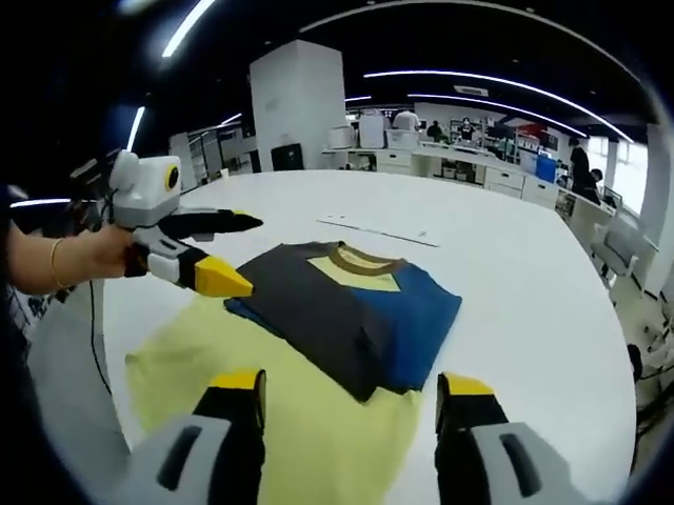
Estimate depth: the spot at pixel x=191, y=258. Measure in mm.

Estimated at 126 millimeters.

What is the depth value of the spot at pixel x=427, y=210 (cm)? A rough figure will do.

It's about 54 centimeters away.

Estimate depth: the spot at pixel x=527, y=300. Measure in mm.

The camera is 256 millimeters from the spot at pixel x=527, y=300.

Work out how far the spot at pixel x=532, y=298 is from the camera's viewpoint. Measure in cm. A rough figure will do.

Maybe 26 centimeters.

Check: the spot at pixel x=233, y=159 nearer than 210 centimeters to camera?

No.

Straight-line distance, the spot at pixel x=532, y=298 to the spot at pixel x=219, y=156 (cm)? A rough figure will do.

Straight line: 623 centimeters.

